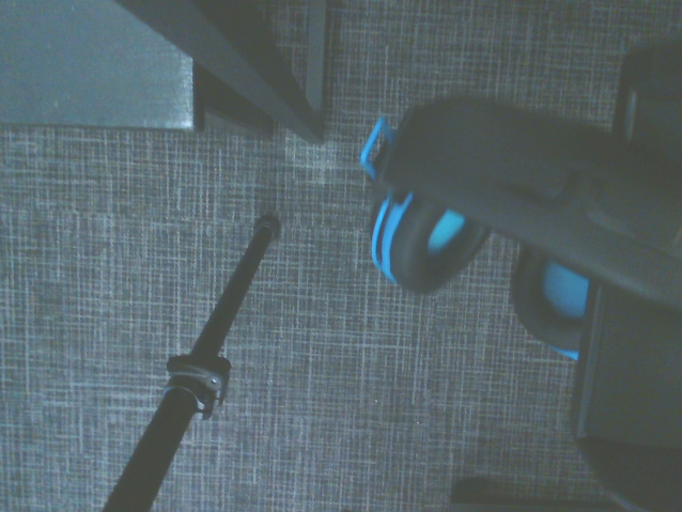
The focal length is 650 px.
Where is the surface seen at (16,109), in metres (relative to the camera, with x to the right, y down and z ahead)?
(-0.165, -0.075, 0.334)

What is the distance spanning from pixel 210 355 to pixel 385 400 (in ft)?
1.29

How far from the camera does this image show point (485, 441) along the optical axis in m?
0.84

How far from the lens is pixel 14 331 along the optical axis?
2.720 ft

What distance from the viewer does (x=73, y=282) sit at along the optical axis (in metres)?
0.82

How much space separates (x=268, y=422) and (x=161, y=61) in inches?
23.53

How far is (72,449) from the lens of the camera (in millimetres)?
851

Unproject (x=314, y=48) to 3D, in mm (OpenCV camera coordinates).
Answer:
(-30, -240, 751)

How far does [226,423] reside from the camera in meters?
0.84

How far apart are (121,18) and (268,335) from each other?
1.777 feet

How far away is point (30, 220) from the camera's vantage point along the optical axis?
806 millimetres

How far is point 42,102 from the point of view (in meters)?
0.33

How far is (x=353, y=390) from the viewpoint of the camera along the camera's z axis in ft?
2.72

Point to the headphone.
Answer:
(421, 239)

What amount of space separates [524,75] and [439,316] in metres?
0.31
